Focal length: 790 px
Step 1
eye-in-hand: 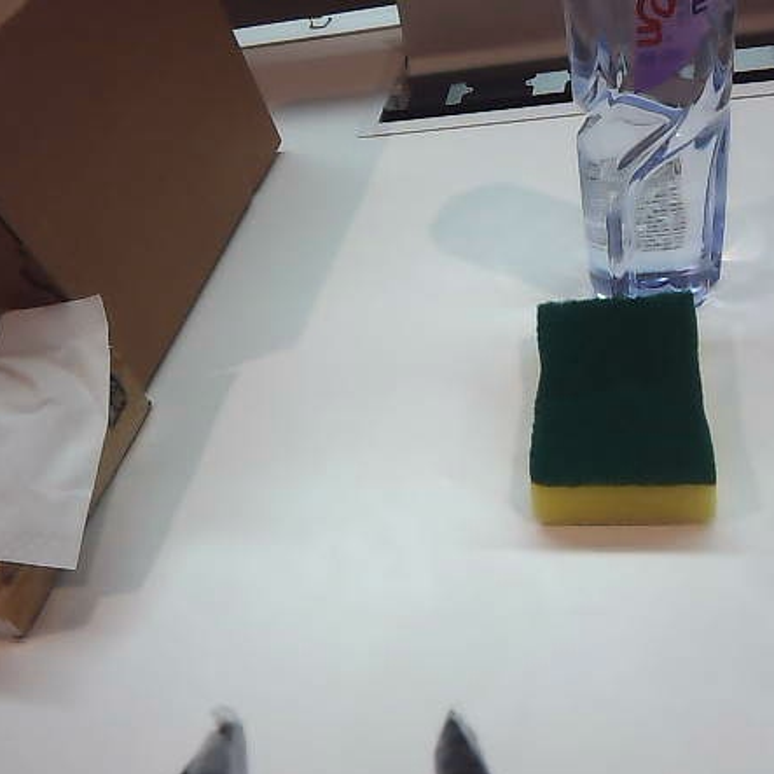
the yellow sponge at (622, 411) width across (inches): 3
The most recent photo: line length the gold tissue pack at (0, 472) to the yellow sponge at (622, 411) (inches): 10
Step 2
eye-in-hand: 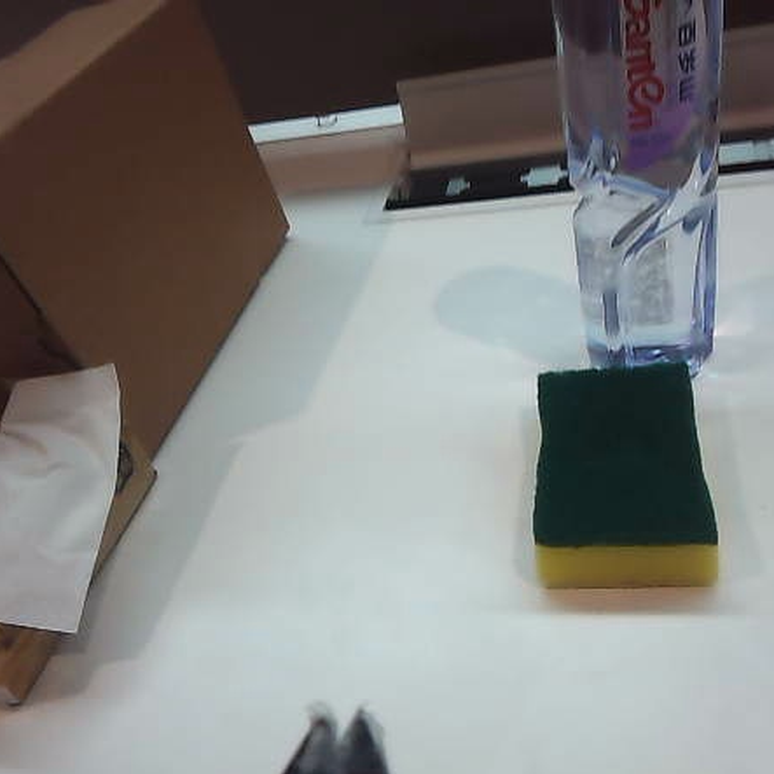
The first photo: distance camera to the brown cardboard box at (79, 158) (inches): 15
